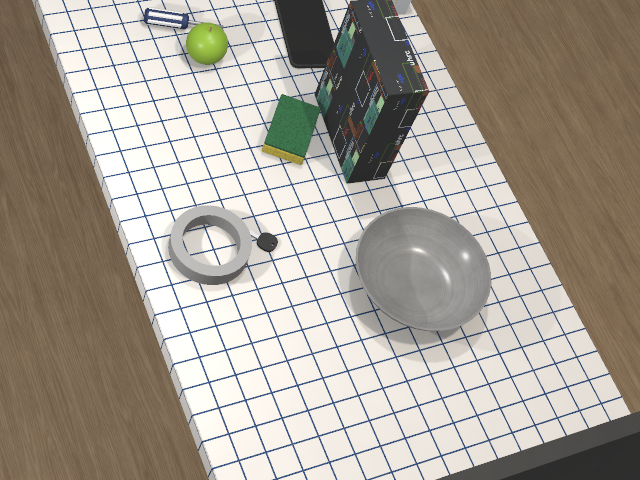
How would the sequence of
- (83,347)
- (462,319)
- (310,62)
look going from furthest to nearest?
(83,347) → (310,62) → (462,319)

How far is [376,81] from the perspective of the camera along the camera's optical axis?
5.155 feet

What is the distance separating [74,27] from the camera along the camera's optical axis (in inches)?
68.54

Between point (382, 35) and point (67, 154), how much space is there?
39.93 inches

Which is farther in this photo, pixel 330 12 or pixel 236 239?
pixel 330 12

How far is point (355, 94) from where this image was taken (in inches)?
64.59

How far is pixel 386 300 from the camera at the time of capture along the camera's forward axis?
1624 millimetres

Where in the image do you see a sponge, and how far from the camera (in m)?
[291,129], 1.708 m

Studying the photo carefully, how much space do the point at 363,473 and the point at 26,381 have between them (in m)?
0.876

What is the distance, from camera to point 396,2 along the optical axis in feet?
6.160

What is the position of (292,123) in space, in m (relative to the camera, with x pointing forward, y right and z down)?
(1.714, -0.038, -0.163)

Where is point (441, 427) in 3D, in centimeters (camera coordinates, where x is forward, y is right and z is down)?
(155.3, 15.4, 23.7)

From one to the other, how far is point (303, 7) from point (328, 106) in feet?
0.668

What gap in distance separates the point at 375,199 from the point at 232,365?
33.8cm

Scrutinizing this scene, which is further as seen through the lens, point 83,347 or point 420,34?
point 83,347

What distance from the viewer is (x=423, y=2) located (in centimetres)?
287.3

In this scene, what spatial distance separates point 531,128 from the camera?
2.751m

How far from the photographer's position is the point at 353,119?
1.659m
